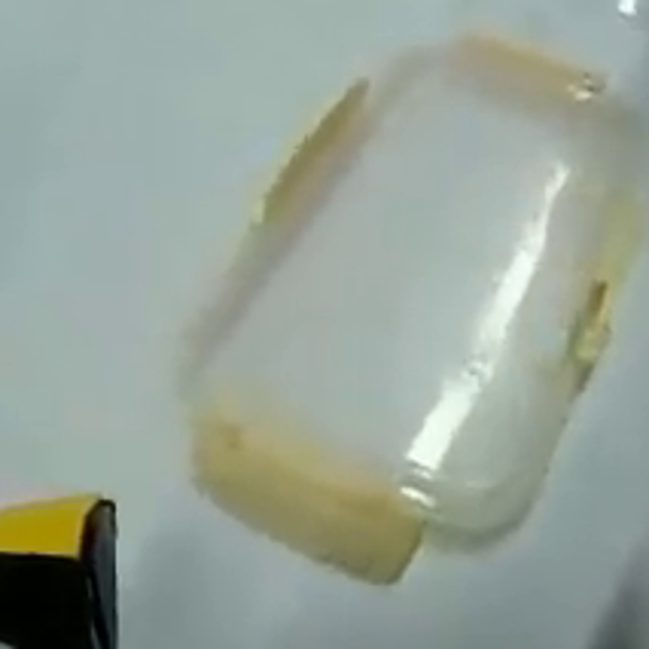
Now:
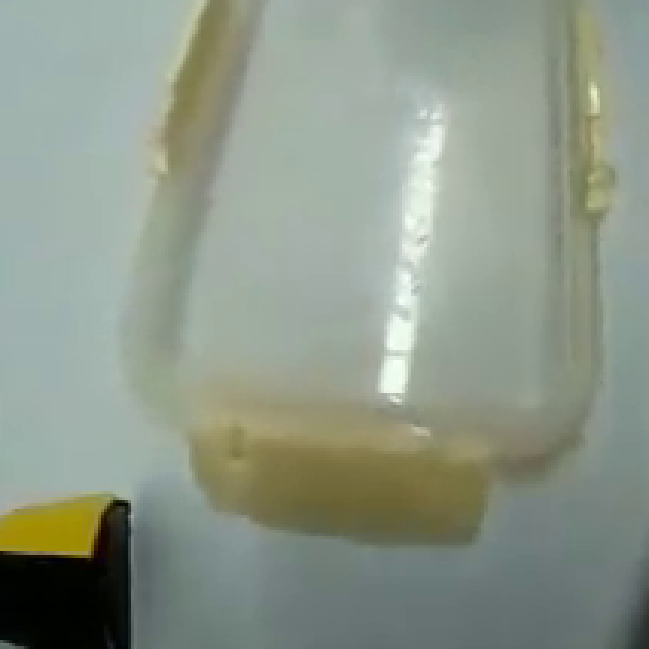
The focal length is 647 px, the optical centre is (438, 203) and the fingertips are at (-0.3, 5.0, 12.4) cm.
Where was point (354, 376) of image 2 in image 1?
[348, 422]
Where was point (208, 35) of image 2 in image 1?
[332, 126]
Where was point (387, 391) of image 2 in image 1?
[367, 440]
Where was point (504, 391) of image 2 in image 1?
[457, 468]
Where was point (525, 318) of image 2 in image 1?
[497, 419]
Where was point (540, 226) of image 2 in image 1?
[536, 358]
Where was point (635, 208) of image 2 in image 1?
[620, 369]
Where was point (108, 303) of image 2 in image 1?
[178, 302]
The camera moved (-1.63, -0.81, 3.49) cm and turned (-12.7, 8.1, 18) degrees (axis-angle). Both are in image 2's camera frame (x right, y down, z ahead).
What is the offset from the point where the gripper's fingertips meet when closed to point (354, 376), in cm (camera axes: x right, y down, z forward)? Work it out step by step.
Match in image 1: (348, 422)
Lens distortion: too large to triangulate
Depth ≈ 14.2 cm
Right of the camera = (x - centre x) · depth / focal length = (354 - 438) · 14.2 / 647 = -1.8 cm
Down from the camera = (y - centre y) · depth / focal length = (376 - 203) · 14.2 / 647 = 3.8 cm
Offset = (right, down, depth) - fingertips = (-1.8, 3.8, 14.2) - (-0.3, 5.0, 12.4) = (-1.5, -1.2, 1.8) cm
Between the fingers? no
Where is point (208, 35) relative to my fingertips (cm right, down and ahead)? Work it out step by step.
Match in image 1: (332, 126)
Lens distortion: too large to triangulate
Depth ≈ 18.7 cm
Right of the camera ≈ -7.1 cm
Down from the camera ≈ -5.2 cm
Offset = (right, down, depth) - fingertips = (-7.1, -5.2, 18.7) - (-0.3, 5.0, 12.4) = (-6.8, -10.2, 6.3) cm
Between the fingers? no
